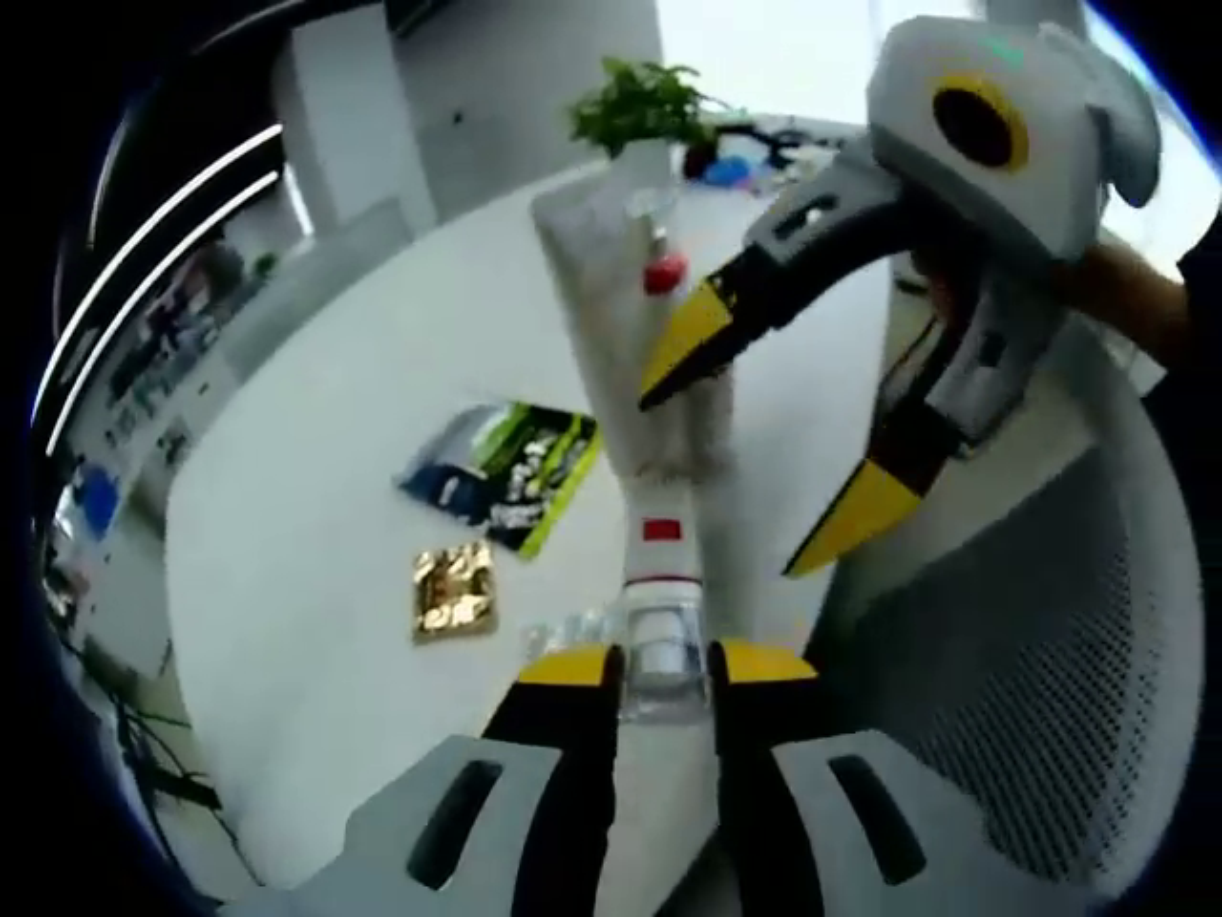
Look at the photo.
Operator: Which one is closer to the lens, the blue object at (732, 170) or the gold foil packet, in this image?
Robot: The gold foil packet.
